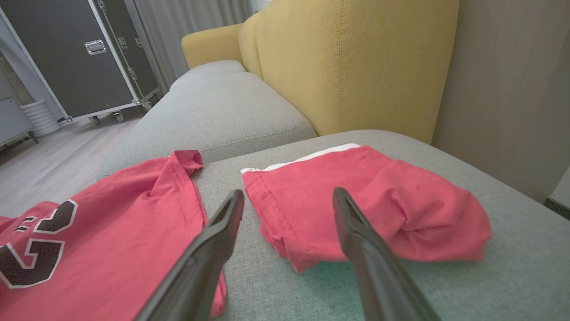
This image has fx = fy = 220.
* **farther object (the black wheeled case at [89, 53] | the jersey at [111, 232]):** the black wheeled case
* **Distance (the yellow backrest at [347, 58], the point at [328, 278]):** 43.3 cm
* **Euclidean the point at [186, 240]–the black wheeled case at [89, 53]:** 255.6 cm
* **sensor-to-yellow backrest at [347, 58] distance:** 44.2 cm
* **the point at [495, 97] depth value:** 44.0 cm
